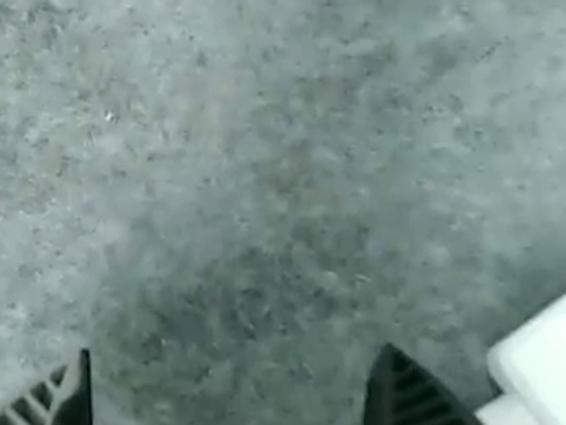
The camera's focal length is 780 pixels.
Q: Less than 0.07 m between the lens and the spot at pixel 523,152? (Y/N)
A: N
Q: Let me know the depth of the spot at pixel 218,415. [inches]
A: 6.0
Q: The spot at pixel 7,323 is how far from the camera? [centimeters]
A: 15.8
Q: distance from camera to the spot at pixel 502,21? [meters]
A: 0.170
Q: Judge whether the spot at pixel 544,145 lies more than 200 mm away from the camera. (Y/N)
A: N
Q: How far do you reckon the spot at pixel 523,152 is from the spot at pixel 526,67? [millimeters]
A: 18
